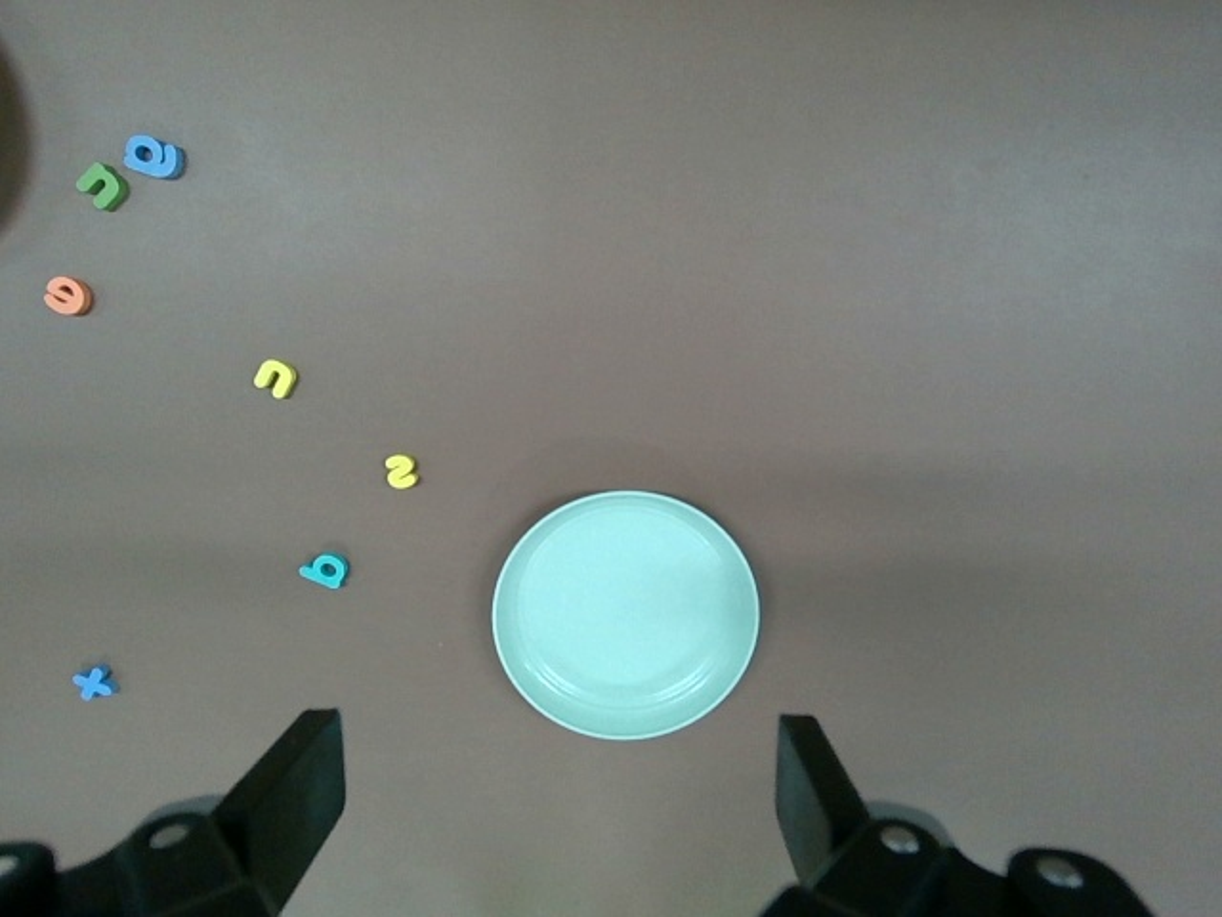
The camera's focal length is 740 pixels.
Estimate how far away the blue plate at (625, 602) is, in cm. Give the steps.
Physical span ≈ 19.8 cm
Opposite edges: (493, 615), (758, 615)
Span in pixels = 758 − 493 = 265 px
Distance = focal length × physical span / span in pixels = 740 × 19.8 / 265 = 55.3 cm
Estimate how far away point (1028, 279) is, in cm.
52.6
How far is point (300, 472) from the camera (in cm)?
54.7
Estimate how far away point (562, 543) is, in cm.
55.7
